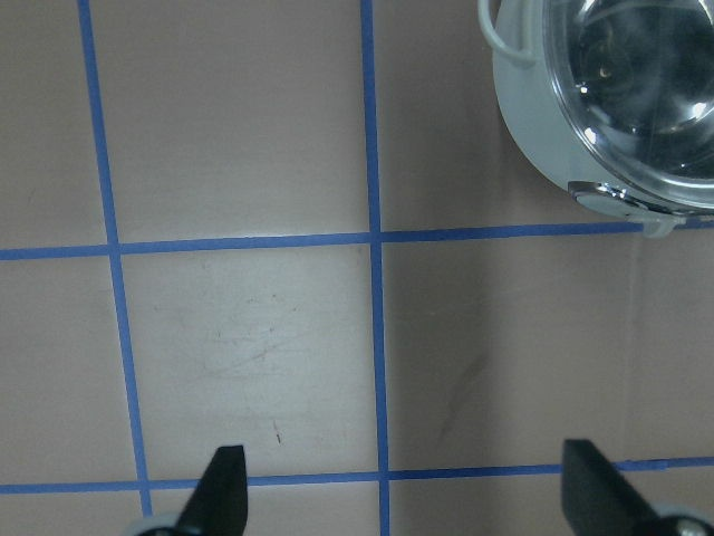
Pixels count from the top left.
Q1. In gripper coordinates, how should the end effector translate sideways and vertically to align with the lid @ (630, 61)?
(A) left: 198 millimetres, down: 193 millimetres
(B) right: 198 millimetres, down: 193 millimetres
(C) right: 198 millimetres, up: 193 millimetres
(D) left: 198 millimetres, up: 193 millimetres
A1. C

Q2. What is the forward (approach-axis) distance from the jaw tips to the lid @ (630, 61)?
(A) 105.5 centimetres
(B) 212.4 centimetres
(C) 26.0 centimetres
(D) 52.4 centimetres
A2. C

